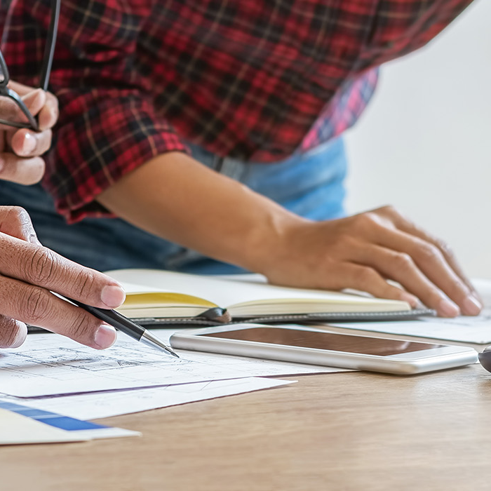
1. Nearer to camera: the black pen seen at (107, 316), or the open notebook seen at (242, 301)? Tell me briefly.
Looks like the black pen.
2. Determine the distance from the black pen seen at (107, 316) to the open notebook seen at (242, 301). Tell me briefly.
About 0.180 m apart.
